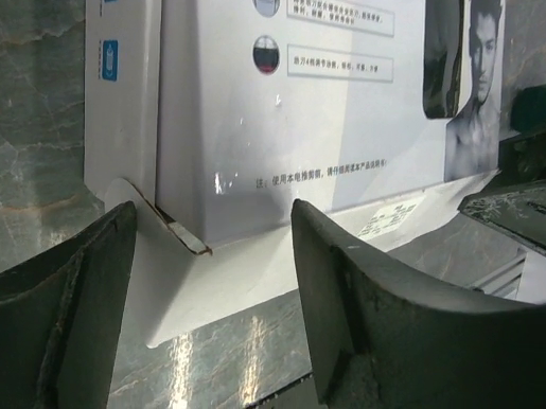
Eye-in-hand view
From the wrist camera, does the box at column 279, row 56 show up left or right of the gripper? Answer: Right
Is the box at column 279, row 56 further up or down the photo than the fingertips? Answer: Up
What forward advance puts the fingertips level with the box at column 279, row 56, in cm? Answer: 4 centimetres
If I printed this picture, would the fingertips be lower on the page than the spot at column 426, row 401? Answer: No
